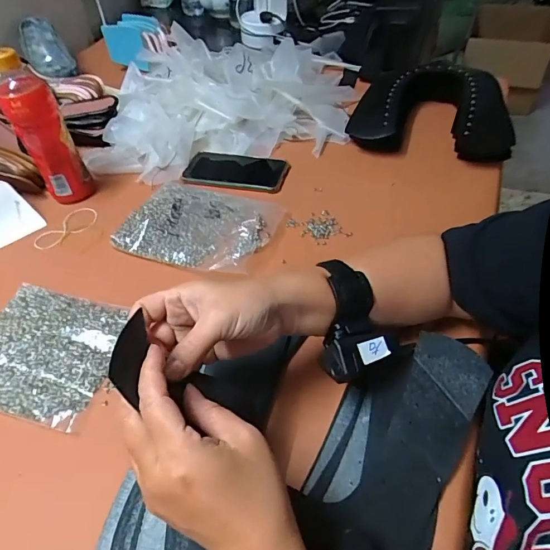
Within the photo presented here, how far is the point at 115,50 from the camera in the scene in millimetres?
881

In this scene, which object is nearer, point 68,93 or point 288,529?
point 288,529

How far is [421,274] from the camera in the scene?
393mm

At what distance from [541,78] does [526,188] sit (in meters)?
0.555

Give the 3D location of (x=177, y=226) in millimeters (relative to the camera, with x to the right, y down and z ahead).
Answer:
(-132, -65, 556)

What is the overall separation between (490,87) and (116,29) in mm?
722

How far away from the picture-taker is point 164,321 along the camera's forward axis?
12.74 inches

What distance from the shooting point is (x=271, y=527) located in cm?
21.9

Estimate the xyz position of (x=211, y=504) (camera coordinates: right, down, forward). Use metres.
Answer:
(-0.033, 0.120, 0.214)

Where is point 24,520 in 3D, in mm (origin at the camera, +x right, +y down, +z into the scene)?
(-385, 376, 631)

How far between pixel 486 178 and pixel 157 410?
22.35 inches

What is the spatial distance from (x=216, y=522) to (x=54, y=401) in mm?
267

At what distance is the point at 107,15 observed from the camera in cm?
110.6

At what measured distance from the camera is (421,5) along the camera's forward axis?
1.026 m

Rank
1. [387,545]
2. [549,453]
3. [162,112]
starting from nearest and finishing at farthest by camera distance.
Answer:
1. [549,453]
2. [387,545]
3. [162,112]

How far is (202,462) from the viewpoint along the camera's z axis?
0.709ft

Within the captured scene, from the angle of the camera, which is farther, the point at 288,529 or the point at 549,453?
the point at 549,453

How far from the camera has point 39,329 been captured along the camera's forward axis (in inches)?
17.90

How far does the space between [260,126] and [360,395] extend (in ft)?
1.539

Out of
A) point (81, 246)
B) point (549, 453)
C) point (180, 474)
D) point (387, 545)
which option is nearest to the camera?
point (180, 474)

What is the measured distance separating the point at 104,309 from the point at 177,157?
282mm

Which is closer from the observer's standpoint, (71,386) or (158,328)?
(158,328)

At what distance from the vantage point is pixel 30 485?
0.658m
